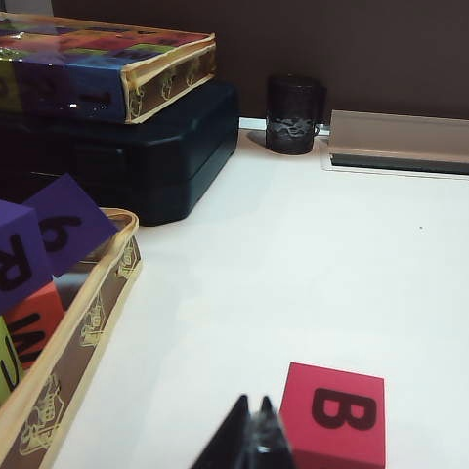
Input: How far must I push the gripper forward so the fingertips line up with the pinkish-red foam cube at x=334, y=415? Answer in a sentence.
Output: Measured along the approach axis, the fingertips are short of the pinkish-red foam cube at x=334, y=415 by 79 mm.
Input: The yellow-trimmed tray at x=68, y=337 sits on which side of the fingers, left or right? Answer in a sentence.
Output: In this image, the yellow-trimmed tray at x=68, y=337 sits on the gripper's left.
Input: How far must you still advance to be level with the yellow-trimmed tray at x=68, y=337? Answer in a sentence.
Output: The approach depth from the fingertips to the yellow-trimmed tray at x=68, y=337 is about 125 mm.
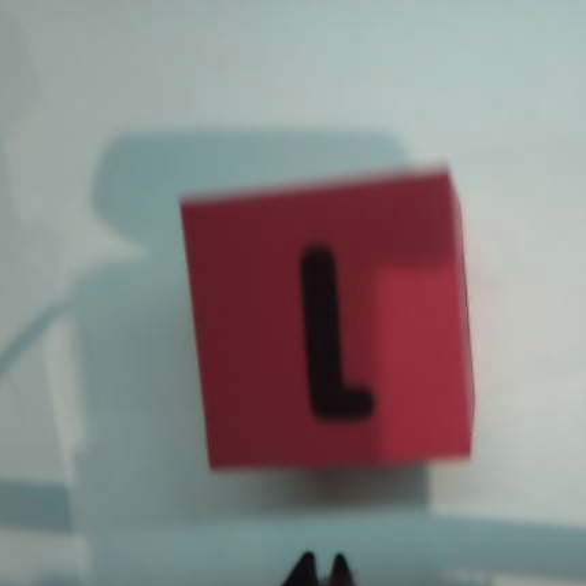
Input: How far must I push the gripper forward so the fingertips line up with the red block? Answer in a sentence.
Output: Measured along the approach axis, the fingertips are short of the red block by 34 mm.
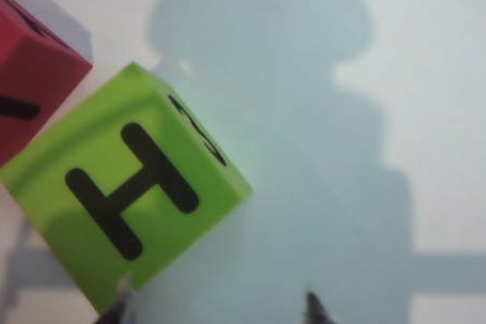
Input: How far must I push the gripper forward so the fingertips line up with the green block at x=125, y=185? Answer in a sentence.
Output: Measured along the approach axis, the fingertips are short of the green block at x=125, y=185 by 44 mm.
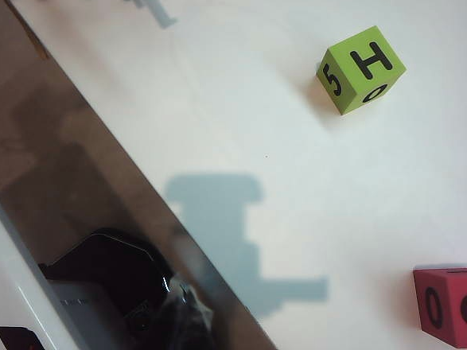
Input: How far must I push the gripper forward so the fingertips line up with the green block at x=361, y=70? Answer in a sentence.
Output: Measured along the approach axis, the fingertips are short of the green block at x=361, y=70 by 253 mm.
